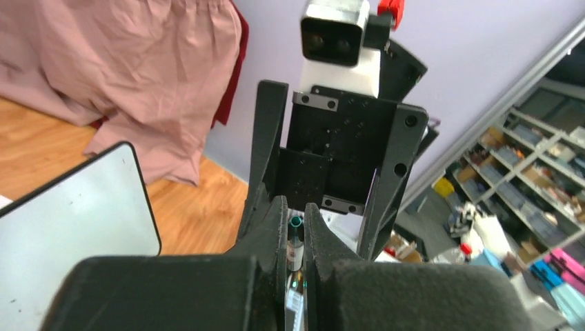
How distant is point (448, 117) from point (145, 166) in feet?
2.453

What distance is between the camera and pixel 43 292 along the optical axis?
10.97 inches

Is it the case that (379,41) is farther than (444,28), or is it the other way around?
(444,28)

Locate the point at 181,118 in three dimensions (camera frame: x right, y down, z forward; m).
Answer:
(-0.260, -0.113, 0.665)

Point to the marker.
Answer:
(295, 252)

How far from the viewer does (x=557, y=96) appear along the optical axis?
4.978 meters

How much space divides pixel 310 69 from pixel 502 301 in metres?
0.203

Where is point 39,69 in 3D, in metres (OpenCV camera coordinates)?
(-0.561, -0.214, 0.639)

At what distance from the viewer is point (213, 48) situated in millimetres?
630

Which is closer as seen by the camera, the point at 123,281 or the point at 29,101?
the point at 123,281

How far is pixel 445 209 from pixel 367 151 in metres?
5.380

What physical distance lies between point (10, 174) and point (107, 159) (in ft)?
0.833

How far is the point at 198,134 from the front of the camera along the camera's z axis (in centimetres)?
70.7

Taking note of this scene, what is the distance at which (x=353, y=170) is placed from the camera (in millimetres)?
226

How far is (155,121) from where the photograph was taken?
2.179 ft

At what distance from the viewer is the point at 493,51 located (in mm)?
685

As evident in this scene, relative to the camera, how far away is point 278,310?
0.185ft

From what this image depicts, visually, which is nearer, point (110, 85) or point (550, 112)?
point (110, 85)
